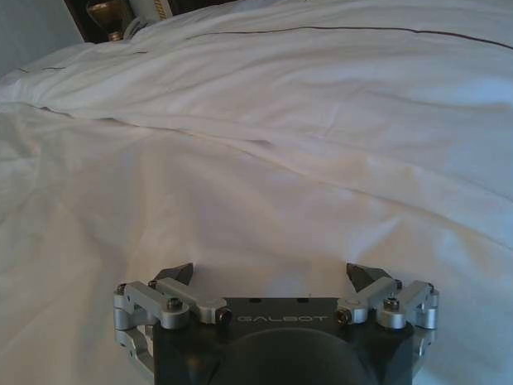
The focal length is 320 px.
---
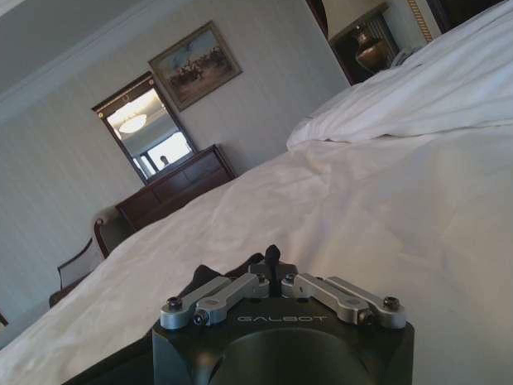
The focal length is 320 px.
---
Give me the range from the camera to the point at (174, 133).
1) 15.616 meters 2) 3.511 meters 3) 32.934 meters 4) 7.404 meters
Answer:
2
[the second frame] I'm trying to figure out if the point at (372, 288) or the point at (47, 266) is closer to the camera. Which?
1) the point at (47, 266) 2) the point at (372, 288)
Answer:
2
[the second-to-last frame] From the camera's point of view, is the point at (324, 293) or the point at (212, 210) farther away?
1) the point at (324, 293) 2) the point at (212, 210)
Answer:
2
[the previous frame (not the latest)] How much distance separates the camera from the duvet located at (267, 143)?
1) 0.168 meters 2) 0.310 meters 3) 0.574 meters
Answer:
2
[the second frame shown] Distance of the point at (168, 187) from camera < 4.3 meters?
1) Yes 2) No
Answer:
1
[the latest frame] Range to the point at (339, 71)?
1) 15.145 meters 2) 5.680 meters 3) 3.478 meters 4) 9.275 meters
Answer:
3
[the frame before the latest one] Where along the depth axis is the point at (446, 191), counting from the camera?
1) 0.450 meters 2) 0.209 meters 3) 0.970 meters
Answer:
2
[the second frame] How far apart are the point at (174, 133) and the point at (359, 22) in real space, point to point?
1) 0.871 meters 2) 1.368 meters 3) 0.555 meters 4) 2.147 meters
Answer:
4
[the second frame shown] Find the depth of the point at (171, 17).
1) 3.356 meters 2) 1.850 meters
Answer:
1
